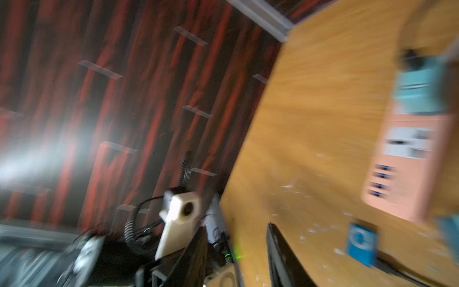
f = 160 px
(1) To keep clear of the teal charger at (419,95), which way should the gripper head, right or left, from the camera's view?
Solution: left
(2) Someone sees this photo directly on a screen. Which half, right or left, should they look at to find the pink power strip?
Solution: right
